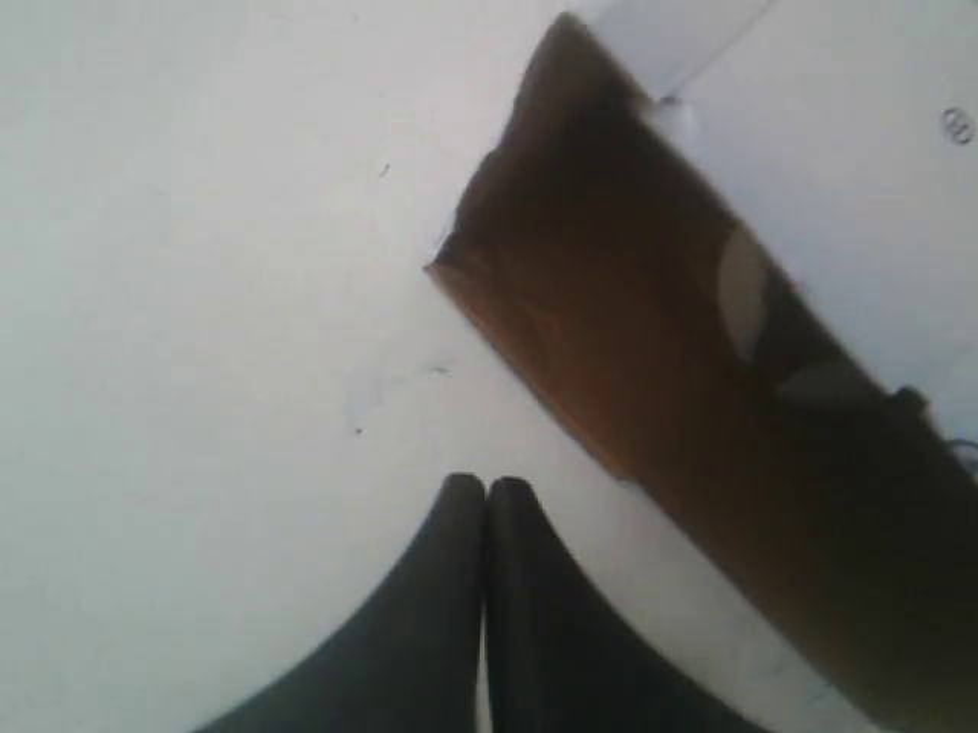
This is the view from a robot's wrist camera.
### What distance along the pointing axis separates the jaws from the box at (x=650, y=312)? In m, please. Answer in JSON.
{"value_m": 0.156}

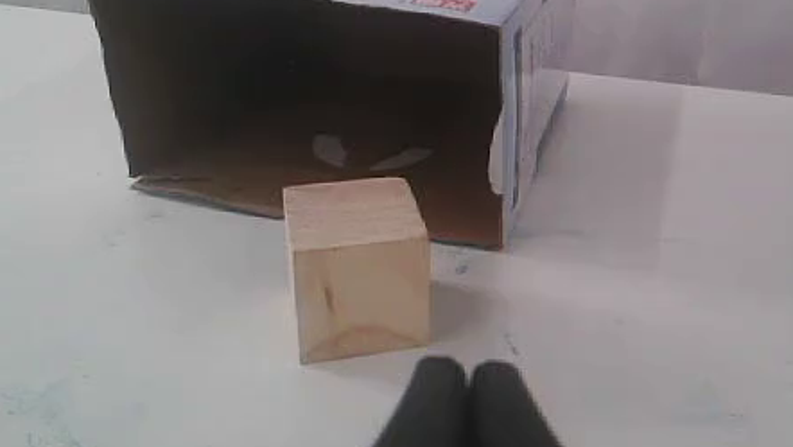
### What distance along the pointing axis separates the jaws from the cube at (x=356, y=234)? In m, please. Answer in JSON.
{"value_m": 0.257}

